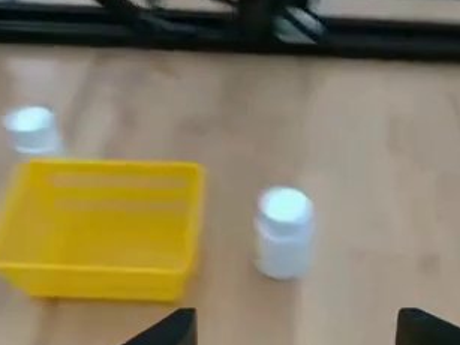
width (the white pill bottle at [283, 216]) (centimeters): 4
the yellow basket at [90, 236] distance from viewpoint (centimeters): 43
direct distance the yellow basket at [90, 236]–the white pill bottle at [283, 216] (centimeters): 18
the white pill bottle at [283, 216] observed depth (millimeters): 353
